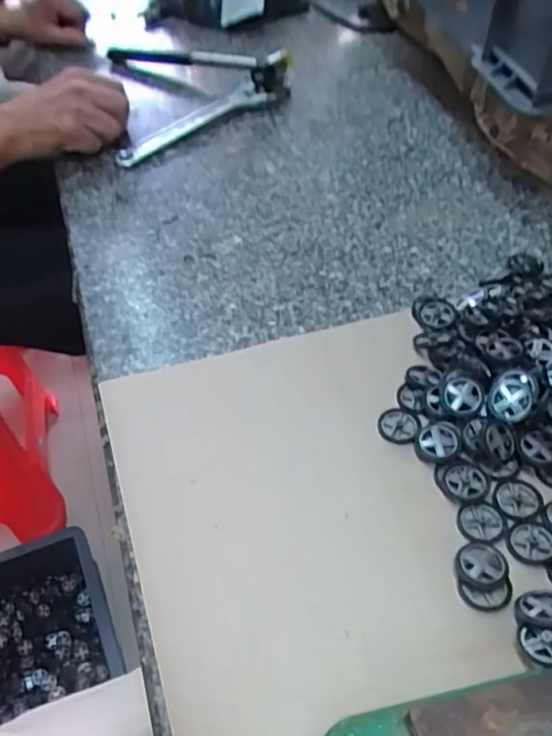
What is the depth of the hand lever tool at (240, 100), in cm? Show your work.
Opposite edges: (107, 56), (291, 56)
Actual size parallel to the image plane ≈ 21.9 cm
Size in pixels = 291 - 107 = 184 px
Focal length ≈ 610 px
Depth = focal length * actual size / size in pixels = 610 * 21.9 / 184 = 72.6 cm
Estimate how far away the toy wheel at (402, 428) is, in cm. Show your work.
Opposite edges: (377, 427), (421, 427)
Actual size parallel to the image plane ≈ 3.0 cm
Size in pixels = 421 - 377 = 44 px
Depth = focal length * actual size / size in pixels = 610 * 3.0 / 44 = 41.6 cm
